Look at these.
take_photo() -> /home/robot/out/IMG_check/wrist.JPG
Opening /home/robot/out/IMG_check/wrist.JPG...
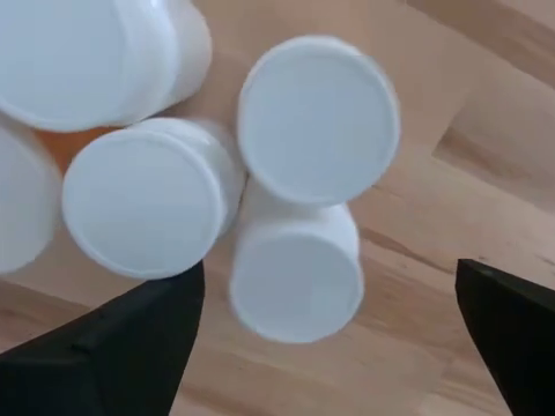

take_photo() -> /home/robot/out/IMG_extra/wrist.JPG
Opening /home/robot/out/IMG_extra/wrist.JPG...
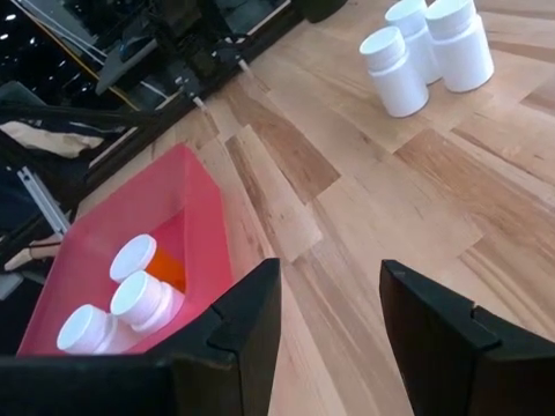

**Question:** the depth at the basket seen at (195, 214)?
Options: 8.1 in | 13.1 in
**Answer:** 13.1 in

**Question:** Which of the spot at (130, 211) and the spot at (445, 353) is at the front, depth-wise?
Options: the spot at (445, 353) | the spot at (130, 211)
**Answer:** the spot at (445, 353)

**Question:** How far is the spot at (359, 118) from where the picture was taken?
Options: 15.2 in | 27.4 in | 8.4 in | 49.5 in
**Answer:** 15.2 in

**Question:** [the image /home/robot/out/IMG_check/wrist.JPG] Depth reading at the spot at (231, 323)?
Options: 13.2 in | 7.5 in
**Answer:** 7.5 in

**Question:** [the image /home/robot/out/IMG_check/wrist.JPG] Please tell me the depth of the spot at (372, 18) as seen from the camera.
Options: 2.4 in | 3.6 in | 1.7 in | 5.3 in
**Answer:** 5.3 in

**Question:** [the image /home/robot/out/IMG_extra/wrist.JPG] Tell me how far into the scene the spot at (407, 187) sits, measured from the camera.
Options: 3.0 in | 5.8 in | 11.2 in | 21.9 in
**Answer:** 11.2 in

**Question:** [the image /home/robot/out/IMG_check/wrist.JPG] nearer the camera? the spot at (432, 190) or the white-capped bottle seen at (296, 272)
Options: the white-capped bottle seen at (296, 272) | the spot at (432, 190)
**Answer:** the white-capped bottle seen at (296, 272)

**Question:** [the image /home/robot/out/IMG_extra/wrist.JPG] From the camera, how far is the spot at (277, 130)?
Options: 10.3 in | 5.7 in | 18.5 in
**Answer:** 18.5 in

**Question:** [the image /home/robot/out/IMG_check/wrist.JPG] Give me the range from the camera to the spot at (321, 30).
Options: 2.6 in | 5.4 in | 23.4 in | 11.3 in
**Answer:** 5.4 in

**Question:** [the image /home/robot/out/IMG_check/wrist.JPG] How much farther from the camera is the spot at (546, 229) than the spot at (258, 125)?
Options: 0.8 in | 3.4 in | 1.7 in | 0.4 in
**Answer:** 3.4 in

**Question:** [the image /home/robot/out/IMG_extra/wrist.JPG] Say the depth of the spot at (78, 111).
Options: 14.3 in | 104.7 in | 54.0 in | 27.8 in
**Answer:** 27.8 in

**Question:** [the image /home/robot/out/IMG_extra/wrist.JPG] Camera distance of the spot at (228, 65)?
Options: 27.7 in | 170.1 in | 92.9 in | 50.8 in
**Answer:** 27.7 in

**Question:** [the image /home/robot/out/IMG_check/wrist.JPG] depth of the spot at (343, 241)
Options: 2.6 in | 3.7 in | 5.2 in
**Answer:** 3.7 in

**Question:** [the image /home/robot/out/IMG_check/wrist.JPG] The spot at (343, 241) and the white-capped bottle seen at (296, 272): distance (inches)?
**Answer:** 0.6 in.

